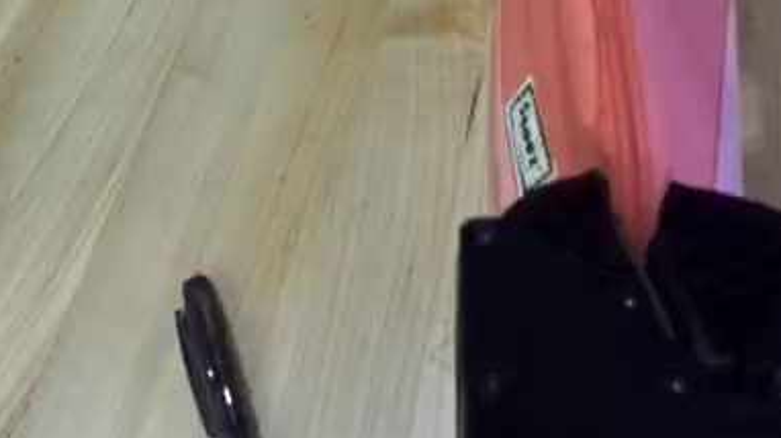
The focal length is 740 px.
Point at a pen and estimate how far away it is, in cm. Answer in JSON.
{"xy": [217, 381], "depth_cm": 24.8}
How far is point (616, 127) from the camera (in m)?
0.192
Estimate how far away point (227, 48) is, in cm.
32.9
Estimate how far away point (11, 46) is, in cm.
34.8
